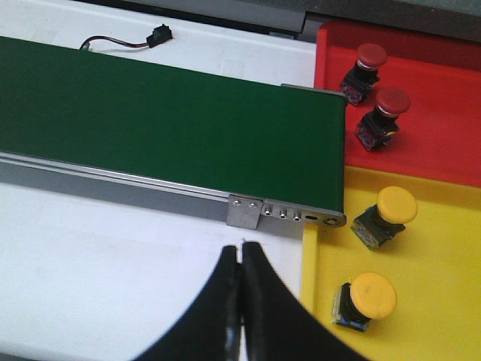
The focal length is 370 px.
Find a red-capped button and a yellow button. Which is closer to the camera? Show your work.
Red-capped button: at (371, 54), depth ≈ 45.5 cm
Yellow button: at (373, 293), depth ≈ 30.4 cm
Depths: 30.4 < 45.5
Answer: yellow button
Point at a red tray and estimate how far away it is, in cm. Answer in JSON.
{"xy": [437, 144], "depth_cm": 48.4}
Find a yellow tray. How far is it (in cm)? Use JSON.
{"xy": [431, 261], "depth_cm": 40.2}
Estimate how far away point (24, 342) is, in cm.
33.7
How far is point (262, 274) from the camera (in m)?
0.091
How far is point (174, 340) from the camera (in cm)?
6.6
